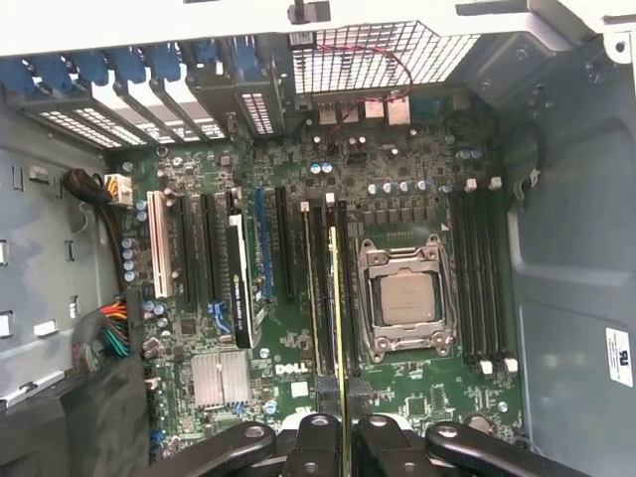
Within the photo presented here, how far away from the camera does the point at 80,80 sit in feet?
0.71

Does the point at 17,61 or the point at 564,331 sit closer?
the point at 17,61

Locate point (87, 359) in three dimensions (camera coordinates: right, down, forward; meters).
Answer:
(-0.150, 0.075, 0.256)

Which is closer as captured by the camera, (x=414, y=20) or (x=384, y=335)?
(x=414, y=20)

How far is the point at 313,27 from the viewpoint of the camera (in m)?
0.18

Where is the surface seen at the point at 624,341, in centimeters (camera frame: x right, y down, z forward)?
(17.0, 5.4, 21.5)

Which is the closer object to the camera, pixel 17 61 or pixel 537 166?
pixel 17 61

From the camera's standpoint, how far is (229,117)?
0.26 meters

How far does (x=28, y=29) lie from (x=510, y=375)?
391 millimetres

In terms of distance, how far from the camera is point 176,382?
1.069 feet

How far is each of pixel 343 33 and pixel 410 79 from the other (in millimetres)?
89

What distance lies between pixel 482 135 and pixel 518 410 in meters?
0.23

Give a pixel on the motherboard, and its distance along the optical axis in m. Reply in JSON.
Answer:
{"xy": [397, 397], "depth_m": 0.328}

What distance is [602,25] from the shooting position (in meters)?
0.18

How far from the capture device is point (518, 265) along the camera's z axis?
1.058 ft

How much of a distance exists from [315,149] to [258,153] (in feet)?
0.15

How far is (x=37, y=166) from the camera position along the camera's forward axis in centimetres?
24.2

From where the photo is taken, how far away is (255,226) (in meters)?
0.29
